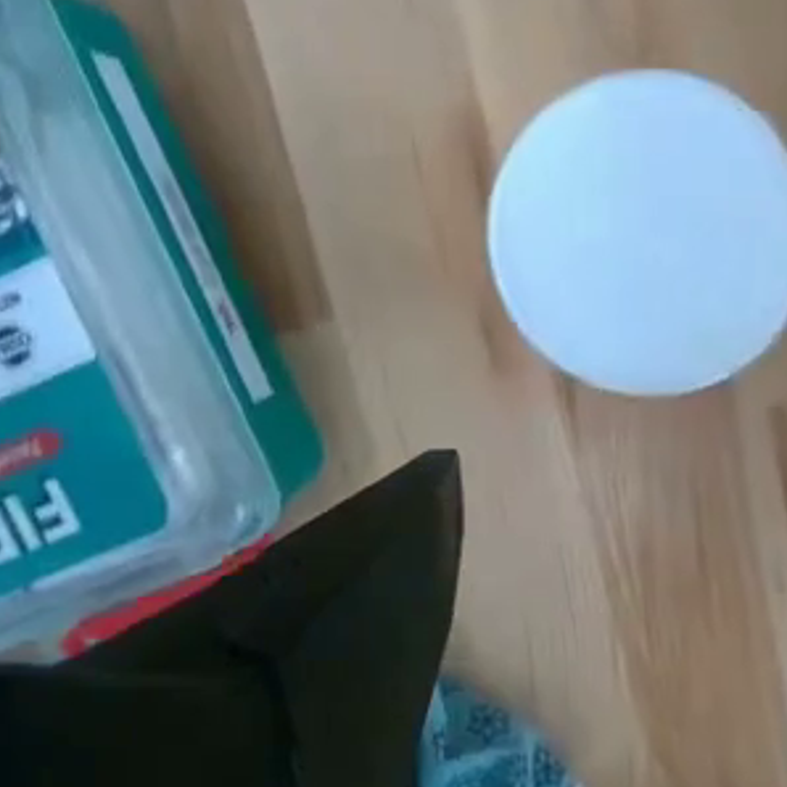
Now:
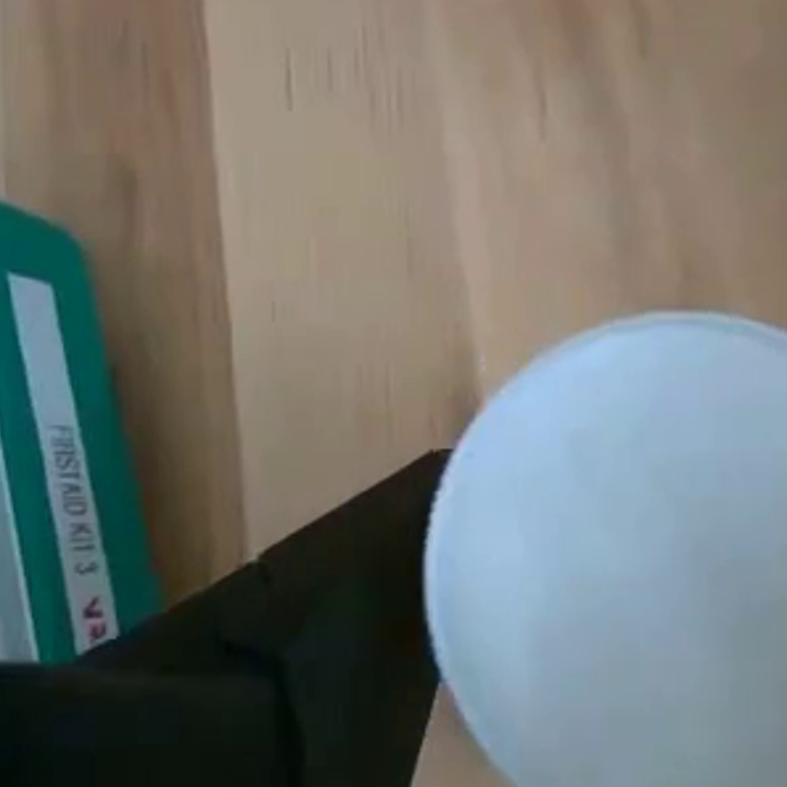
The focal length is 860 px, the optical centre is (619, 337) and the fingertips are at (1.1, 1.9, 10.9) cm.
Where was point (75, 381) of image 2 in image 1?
[156, 132]
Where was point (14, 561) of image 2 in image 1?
[171, 272]
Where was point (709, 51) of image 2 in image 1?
out of view
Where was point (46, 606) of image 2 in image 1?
[198, 305]
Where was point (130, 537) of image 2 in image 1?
[225, 254]
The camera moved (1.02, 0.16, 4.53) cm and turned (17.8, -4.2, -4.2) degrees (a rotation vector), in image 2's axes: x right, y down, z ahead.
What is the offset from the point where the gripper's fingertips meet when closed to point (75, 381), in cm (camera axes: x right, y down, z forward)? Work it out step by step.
Match in image 1: (156, 132)
Lens distortion: small
Without the rotation = (156, 132) rotated by (-17.8, 4.2, 4.2) degrees = (252, 376)
Parallax in x = 252 - 75 = 177 px
Pixels from centre = 252 - 619 = -367 px
Depth = (focal length * move right - pixels from centre * move ahead) / parallax = (860 * 1.02 - (-367) * 4.53) / 177 = (877.2 - (-1662.51)) / 177 = 2539.71 / 177 = 14.3 cm
Right of the camera = (x - centre x) * depth / focal length = (75 - 619) * 14.3 / 860 = -9.0 cm
Down from the camera = (y - centre y) * depth / focal length = (381 - 337) * 14.3 / 860 = 0.7 cm
From the fingertips = (right, down, depth) - fingertips = (-9.0, 0.7, 14.3) - (1.1, 1.9, 10.9) = (-10.1, -1.2, 3.4) cm
Would the fingertips close on that exact spot? no
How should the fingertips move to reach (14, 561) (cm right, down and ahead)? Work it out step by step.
Match in image 1: (171, 272)
Lens distortion: small
Without the rotation = (171, 272) rotated by (-17.8, 4.2, 4.2) degrees = (237, 510)
Parallax in x = 237 - 14 = 223 px
Pixels from centre = 237 - 619 = -382 px
Depth = (focal length * move right - pixels from centre * move ahead) / parallax = (860 * 1.02 - (-382) * 4.53) / 223 = (877.2 - (-1730.46)) / 223 = 2607.66 / 223 = 11.7 cm
Right of the camera = (x - centre x) * depth / focal length = (14 - 619) * 11.7 / 860 = -8.2 cm
Down from the camera = (y - centre y) * depth / focal length = (561 - 337) * 11.7 / 860 = 3.0 cm
From the fingertips = (right, down, depth) - fingertips = (-8.2, 3.0, 11.7) - (1.1, 1.9, 10.9) = (-9.3, 1.1, 0.8) cm
Would the fingertips close on that exact spot? no
